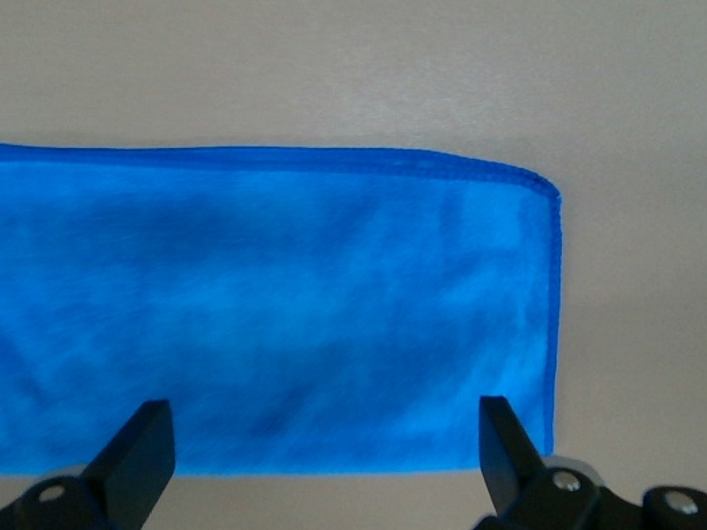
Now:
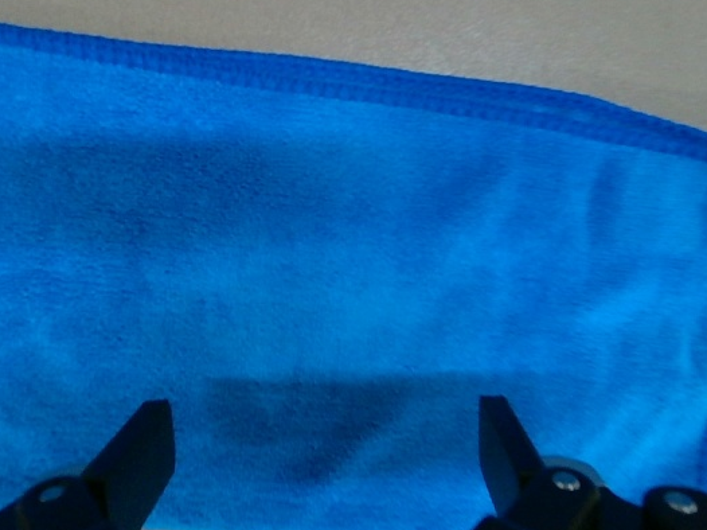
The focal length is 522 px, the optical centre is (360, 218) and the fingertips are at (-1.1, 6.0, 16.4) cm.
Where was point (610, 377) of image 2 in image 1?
[469, 336]
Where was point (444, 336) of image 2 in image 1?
[354, 320]
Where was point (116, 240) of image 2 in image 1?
[128, 278]
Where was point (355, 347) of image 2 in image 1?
[295, 334]
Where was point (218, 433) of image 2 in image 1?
[207, 403]
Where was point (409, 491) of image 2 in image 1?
[343, 431]
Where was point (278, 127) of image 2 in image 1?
[227, 193]
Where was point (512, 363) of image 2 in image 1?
[403, 334]
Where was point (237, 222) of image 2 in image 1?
[207, 258]
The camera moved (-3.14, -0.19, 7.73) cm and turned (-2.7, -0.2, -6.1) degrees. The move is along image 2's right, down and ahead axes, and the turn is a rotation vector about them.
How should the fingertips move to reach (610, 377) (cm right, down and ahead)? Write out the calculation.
In image 1: (469, 336)
Lens distortion: small
With the camera's turn undone = (469, 336) rotated by (2.7, 0.2, 6.1) degrees = (458, 321)
Disparity in x = 458 - 610 = -152 px
Pixels from centre = 458 - 360 = 98 px
Depth = (focal length · move right - pixels from centre · move ahead) / disparity = (522 · (-3.14) - 98 · 7.73) / (-152) = (-1639.08 - 757.54) / (-152) = -2396.62 / (-152) = 15.8 cm
Right of the camera = (x - centre x) · depth / focal length = (610 - 360) · 15.8 / 522 = 7.6 cm
Down from the camera = (y - centre y) · depth / focal length = (377 - 218) · 15.8 / 522 = 4.8 cm
Offset = (right, down, depth) - fingertips = (7.6, 4.8, 15.8) - (-1.1, 6.0, 16.4) = (8.7, -1.2, -0.6) cm
Between the fingers? no
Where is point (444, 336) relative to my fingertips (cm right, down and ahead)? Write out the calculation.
In image 1: (354, 320)
Lens distortion: small
With the camera's turn undone = (354, 320) rotated by (2.7, 0.2, 6.1) degrees = (346, 294)
Disparity in x = 346 - 444 = -98 px
Pixels from centre = 346 - 360 = -14 px
Depth = (focal length · move right - pixels from centre · move ahead) / disparity = (522 · (-3.14) - (-14) · 7.73) / (-98) = (-1639.08 - (-108.22)) / (-98) = -1530.86 / (-98) = 15.6 cm
Right of the camera = (x - centre x) · depth / focal length = (444 - 360) · 15.6 / 522 = 2.5 cm
Down from the camera = (y - centre y) · depth / focal length = (336 - 218) · 15.6 / 522 = 3.5 cm
Offset = (right, down, depth) - fingertips = (2.5, 3.5, 15.6) - (-1.1, 6.0, 16.4) = (3.6, -2.5, -0.8) cm
Between the fingers? no
